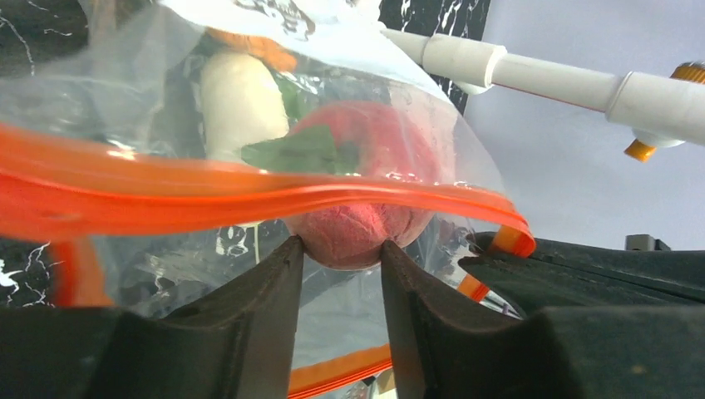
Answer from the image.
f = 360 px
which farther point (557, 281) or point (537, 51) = point (537, 51)
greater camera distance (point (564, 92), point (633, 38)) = point (633, 38)
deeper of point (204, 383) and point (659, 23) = point (659, 23)
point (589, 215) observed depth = 66.4 cm
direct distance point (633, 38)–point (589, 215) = 30.1 cm
